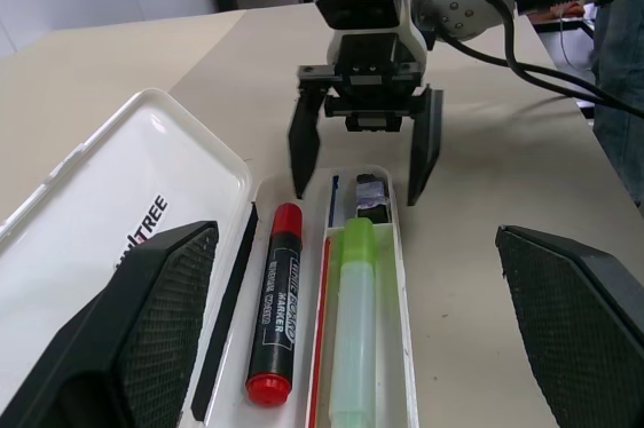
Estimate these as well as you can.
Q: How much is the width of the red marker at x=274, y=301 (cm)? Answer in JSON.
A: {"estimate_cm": 1.7}
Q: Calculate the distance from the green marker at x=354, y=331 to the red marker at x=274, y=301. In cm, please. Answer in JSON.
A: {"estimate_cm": 4.2}
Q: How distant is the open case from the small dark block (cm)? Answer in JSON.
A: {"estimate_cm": 16.3}
